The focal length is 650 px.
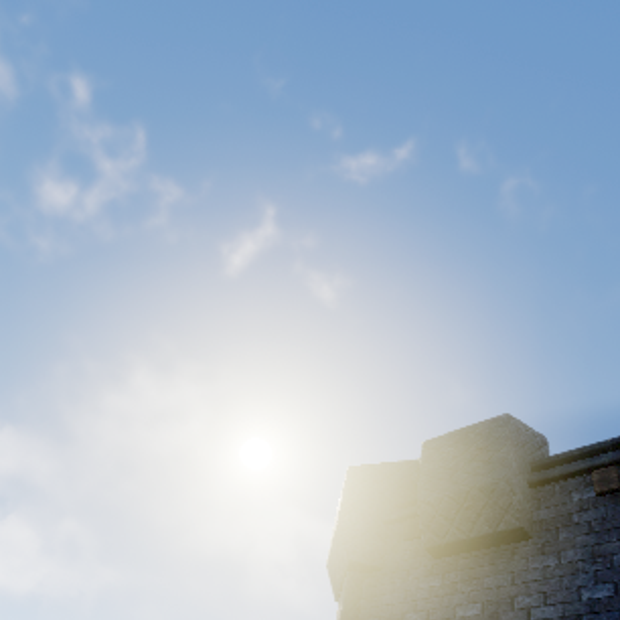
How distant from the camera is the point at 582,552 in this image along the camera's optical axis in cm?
777

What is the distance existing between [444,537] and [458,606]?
914 mm

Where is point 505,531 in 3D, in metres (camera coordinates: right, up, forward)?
(2.41, -2.90, 8.30)

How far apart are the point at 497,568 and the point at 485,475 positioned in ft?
3.96

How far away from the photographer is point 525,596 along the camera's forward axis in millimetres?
7721

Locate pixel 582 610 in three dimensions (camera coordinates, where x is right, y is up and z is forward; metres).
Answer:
(2.93, -3.39, 7.22)

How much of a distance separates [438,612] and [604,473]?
2.66m

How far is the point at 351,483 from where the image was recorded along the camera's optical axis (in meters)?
10.5

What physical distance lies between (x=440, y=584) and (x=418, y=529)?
1007 millimetres

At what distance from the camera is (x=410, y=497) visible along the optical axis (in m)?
10.1

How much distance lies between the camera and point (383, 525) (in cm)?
991

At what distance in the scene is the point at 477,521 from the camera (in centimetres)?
856

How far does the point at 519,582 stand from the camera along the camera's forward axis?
791cm

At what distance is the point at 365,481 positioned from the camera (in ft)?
34.6

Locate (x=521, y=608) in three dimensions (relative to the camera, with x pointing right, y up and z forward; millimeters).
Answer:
(2443, -3601, 7627)

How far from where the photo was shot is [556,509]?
8428 millimetres

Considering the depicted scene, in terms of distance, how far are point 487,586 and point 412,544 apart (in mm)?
1452
